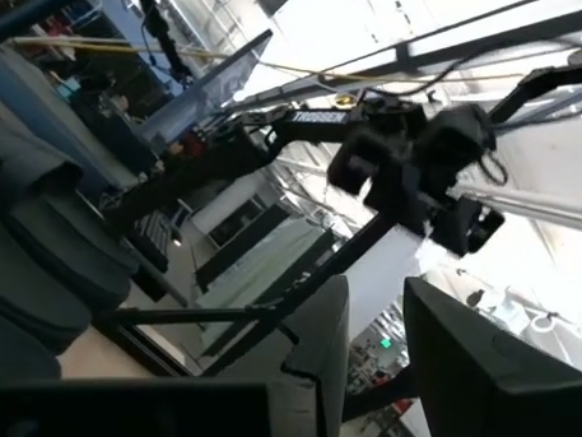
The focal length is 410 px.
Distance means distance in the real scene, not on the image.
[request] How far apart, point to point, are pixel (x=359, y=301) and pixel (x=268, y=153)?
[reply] Going straight from pixel (x=359, y=301) to pixel (x=268, y=153) covers 134.0 in.
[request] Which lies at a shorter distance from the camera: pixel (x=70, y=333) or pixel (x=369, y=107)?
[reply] Comparing how far pixel (x=70, y=333) and pixel (x=369, y=107) are from the camera, the nearer is pixel (x=70, y=333).
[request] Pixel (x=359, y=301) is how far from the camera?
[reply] Looking through the camera, pixel (x=359, y=301) is about 152.4 in away.
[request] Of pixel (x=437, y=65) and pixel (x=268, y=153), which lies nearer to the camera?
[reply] In the depth comparison of pixel (x=437, y=65) and pixel (x=268, y=153), the closer one is pixel (x=268, y=153).
